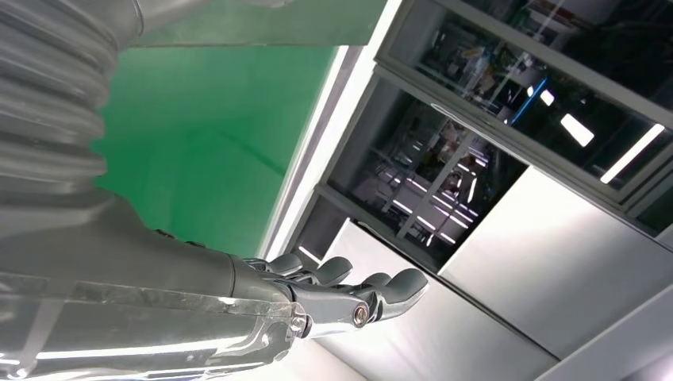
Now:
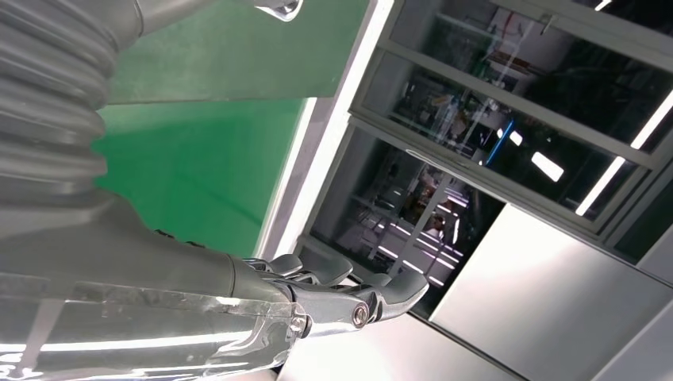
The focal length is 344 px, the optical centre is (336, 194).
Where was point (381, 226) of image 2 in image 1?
[397, 180]
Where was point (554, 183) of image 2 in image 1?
[581, 148]
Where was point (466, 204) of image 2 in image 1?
[485, 163]
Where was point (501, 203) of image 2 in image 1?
[524, 165]
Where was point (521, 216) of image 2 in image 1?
[543, 180]
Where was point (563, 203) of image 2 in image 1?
[589, 170]
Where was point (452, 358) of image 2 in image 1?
[455, 310]
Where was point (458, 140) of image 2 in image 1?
[485, 96]
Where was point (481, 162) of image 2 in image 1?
[506, 121]
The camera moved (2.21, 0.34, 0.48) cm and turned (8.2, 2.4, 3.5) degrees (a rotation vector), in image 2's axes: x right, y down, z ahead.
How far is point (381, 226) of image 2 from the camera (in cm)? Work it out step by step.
In image 1: (397, 180)
Lens distortion: small
With the camera's turn undone = (397, 180) rotated by (-8.2, -2.4, -3.5) degrees = (383, 226)
Disparity in x = 383 - 381 = 2 px, too small to triangulate
Depth ~ 302.9 cm
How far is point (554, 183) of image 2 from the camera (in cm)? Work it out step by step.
In image 1: (581, 148)
Lens distortion: small
With the camera's turn undone = (581, 148) rotated by (-8.2, -2.4, -3.5) degrees = (556, 184)
Disparity in x = 556 - 554 = 2 px, too small to triangulate
Depth ~ 244.2 cm
